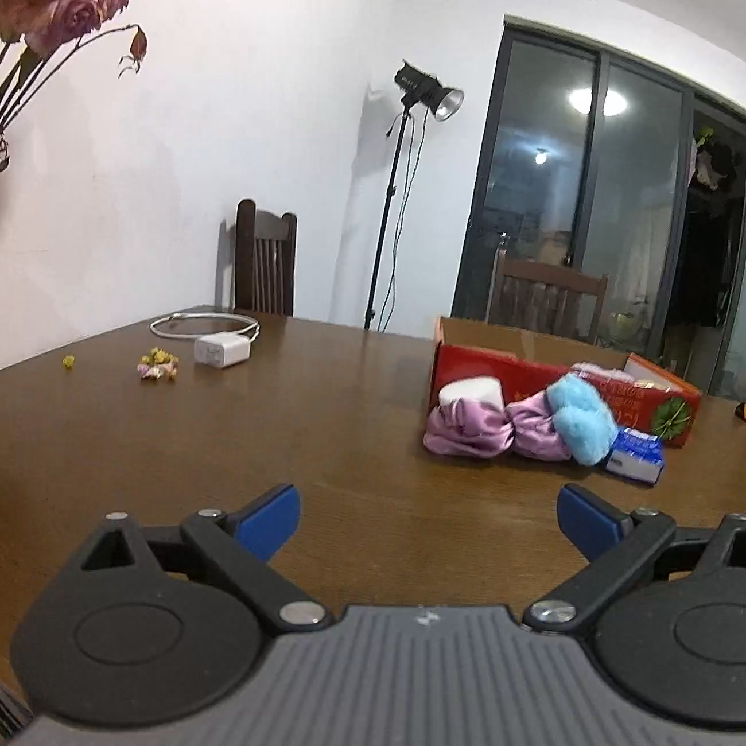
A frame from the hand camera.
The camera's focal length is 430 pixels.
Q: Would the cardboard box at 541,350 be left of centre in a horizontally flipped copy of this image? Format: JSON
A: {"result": "yes"}
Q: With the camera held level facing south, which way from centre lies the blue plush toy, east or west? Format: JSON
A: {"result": "west"}
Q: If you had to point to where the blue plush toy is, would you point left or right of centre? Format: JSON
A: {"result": "right"}
